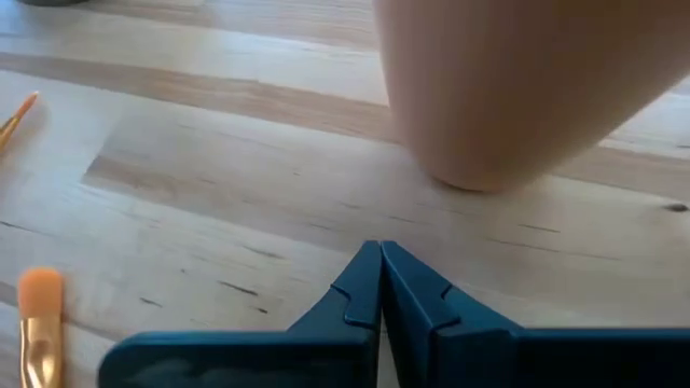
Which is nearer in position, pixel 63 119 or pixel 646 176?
pixel 646 176

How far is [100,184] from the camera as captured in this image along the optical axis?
5.29 inches

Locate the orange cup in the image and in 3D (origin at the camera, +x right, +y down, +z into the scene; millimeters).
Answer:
(507, 87), at (27, -19, 61)

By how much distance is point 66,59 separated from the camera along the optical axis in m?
0.165

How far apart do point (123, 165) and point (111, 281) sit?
46 mm

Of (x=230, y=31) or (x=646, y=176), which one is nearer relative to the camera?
(x=646, y=176)

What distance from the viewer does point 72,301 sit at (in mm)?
117

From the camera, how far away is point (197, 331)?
11.2 cm

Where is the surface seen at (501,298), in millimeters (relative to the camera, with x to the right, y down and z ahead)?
(45, 31, 104)

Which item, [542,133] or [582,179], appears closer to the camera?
[542,133]

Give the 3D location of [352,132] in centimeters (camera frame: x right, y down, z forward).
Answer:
(0.0, -2.4, 13.3)

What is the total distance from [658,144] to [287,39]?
0.489 feet

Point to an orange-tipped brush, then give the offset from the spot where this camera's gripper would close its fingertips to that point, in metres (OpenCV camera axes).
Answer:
(39,313), offset (-0.114, 0.021, 0.005)

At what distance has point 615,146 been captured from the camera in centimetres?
12.1

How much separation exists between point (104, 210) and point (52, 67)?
89 millimetres

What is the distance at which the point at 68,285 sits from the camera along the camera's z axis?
0.119m

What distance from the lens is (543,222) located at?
0.369ft

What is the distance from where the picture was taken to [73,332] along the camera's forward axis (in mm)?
112

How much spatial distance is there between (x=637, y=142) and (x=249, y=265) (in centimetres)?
14.0
